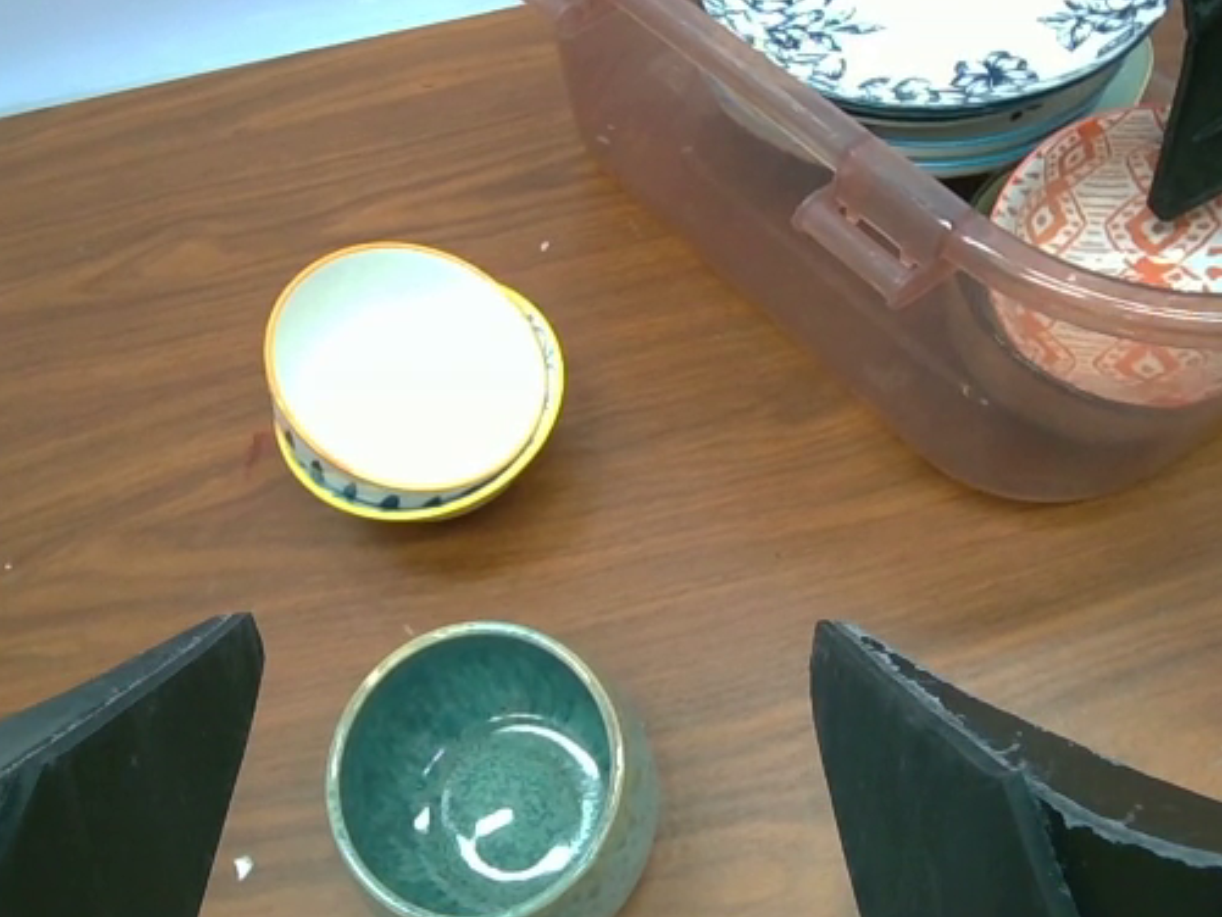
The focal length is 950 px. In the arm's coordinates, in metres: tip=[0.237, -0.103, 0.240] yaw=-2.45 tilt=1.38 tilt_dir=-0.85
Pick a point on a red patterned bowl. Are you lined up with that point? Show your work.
Red patterned bowl: pixel (1074, 198)
Spot straight below the gripper: (610, 826)
Gap right in the image ≈ 0.194 m
Gap up in the image ≈ 0.242 m
Image right, in the arm's axes = (cos(yaw), sin(yaw)) = (cos(-2.45), sin(-2.45)) = (-0.770, -0.638)
Image up, in the arm's axes = (-sin(yaw), cos(yaw)) = (0.638, -0.770)
Move = gap right × image right + gap up × image up = 0.194 × (-0.770, -0.638) + 0.242 × (0.638, -0.770) = (0.005, -0.310) m
Goal = tip + move = (0.237, -0.103) + (0.005, -0.310) = (0.242, -0.413) m
Length of the move = √(0.005² + (-0.310)²) = 0.310 m
Lined up (within 0.02 m)? 0.310 ≥ 0.02, so no
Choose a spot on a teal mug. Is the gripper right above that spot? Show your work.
Teal mug: pixel (489, 788)
Spot straight below the gripper: (610, 826)
Gap right in the image ≈ -0.052 m
Gap up in the image ≈ 0.029 m
Image right, in the arm's axes = (cos(yaw), sin(yaw)) = (cos(-2.45), sin(-2.45)) = (-0.770, -0.638)
Image up, in the arm's axes = (-sin(yaw), cos(yaw)) = (0.638, -0.770)
Move = gap right × image right + gap up × image up = -0.052 × (-0.770, -0.638) + 0.029 × (0.638, -0.770) = (0.059, 0.011) m
Goal = tip + move = (0.237, -0.103) + (0.059, 0.011) = (0.296, -0.092) m
Length of the move = √(0.059² + 0.011²) = 0.060 m
Lined up (within 0.02 m)? 0.060 ≥ 0.02, so no
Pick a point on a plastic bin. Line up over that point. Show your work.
Plastic bin: pixel (874, 264)
Spot straight below the gripper: (610, 826)
Gap right in the image ≈ 0.088 m
Gap up in the image ≈ 0.148 m
Image right, in the arm's axes = (cos(yaw), sin(yaw)) = (cos(-2.45), sin(-2.45)) = (-0.770, -0.638)
Image up, in the arm's axes = (-sin(yaw), cos(yaw)) = (0.638, -0.770)
Move = gap right × image right + gap up × image up = 0.088 × (-0.770, -0.638) + 0.148 × (0.638, -0.770) = (0.027, -0.170) m
Goal = tip + move = (0.237, -0.103) + (0.027, -0.170) = (0.264, -0.273) m
Length of the move = √(0.027² + (-0.170)²) = 0.172 m
Already lined up (within 0.02 m)? 0.172 ≥ 0.02, so no
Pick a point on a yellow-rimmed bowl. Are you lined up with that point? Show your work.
Yellow-rimmed bowl: pixel (320, 479)
Spot straight below the gripper: (610, 826)
Gap right in the image ≈ -0.111 m
Gap up in the image ≈ 0.135 m
Image right, in the arm's axes = (cos(yaw), sin(yaw)) = (cos(-2.45), sin(-2.45)) = (-0.770, -0.638)
Image up, in the arm's axes = (-sin(yaw), cos(yaw)) = (0.638, -0.770)
Move = gap right × image right + gap up × image up = -0.111 × (-0.770, -0.638) + 0.135 × (0.638, -0.770) = (0.172, -0.033) m
Goal = tip + move = (0.237, -0.103) + (0.172, -0.033) = (0.409, -0.136) m
Length of the move = √(0.172² + (-0.033)²) = 0.175 m
Lined up (within 0.02 m)? 0.175 ≥ 0.02, so no
